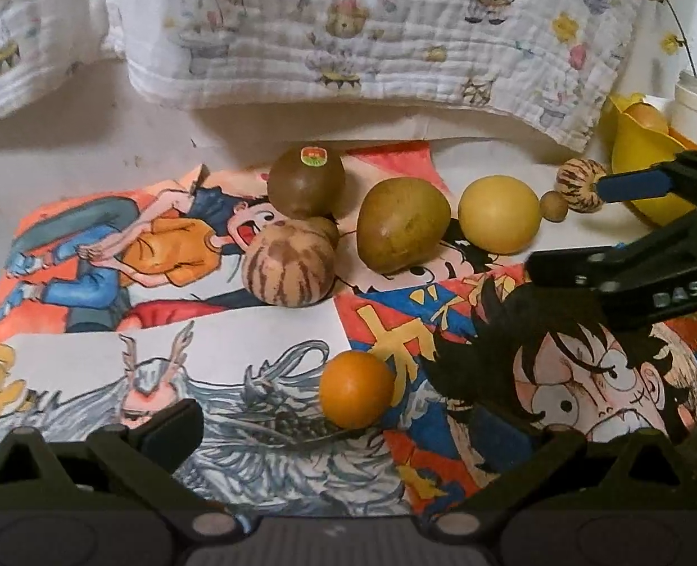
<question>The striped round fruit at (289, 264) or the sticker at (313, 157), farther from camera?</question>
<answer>The sticker.</answer>
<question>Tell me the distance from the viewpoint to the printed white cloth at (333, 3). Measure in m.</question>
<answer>0.235 metres.</answer>
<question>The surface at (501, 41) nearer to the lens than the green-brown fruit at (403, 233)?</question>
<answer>No.</answer>
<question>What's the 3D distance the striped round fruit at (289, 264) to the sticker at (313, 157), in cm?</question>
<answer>10.1 centimetres.</answer>
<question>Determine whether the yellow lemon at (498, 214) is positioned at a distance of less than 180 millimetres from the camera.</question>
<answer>No.</answer>
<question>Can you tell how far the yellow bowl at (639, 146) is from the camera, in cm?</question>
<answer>30.9 centimetres.</answer>
